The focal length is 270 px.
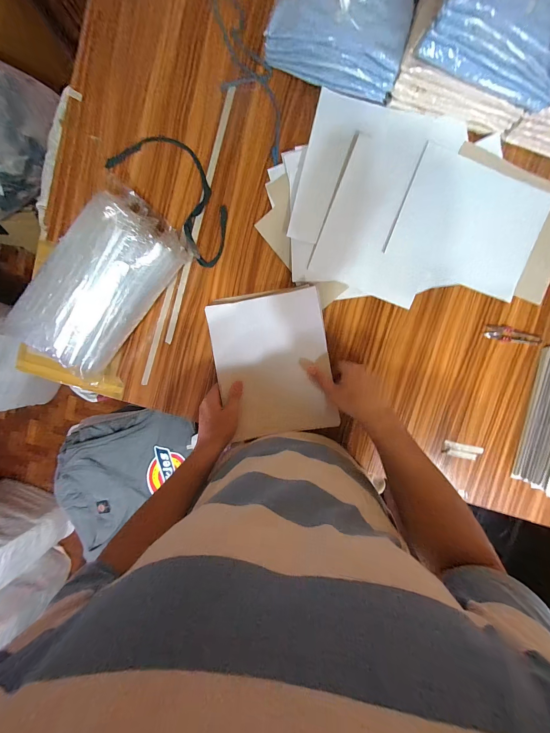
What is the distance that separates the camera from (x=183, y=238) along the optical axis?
0.518m

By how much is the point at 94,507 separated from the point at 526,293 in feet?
3.773

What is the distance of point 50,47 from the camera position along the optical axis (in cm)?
107.7

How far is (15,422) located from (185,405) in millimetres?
1424

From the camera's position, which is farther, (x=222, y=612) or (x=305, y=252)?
(x=305, y=252)

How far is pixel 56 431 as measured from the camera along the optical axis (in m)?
1.455

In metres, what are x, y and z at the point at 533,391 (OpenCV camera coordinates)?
(0.487, 0.047, 0.518)

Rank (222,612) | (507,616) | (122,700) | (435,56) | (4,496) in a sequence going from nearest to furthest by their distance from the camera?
1. (122,700)
2. (222,612)
3. (507,616)
4. (435,56)
5. (4,496)

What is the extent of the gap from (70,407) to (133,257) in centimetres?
133.0

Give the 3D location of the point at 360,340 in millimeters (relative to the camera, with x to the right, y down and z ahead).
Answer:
(165, -51, 531)

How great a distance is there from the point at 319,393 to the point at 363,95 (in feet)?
1.694

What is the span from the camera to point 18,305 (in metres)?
0.448

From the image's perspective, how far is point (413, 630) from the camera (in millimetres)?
181

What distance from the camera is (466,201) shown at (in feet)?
1.596

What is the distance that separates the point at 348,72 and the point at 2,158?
1121 millimetres

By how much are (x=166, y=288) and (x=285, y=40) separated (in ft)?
1.428

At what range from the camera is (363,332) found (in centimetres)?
53.1

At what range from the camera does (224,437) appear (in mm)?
477

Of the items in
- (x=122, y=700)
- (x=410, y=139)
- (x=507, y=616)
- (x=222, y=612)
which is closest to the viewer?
(x=122, y=700)

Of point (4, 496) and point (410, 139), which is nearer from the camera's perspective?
point (410, 139)

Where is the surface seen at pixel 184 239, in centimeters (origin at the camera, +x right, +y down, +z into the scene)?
(-17.0, -24.0, 51.8)

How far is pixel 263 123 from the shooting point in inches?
19.71

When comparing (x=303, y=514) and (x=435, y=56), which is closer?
(x=303, y=514)
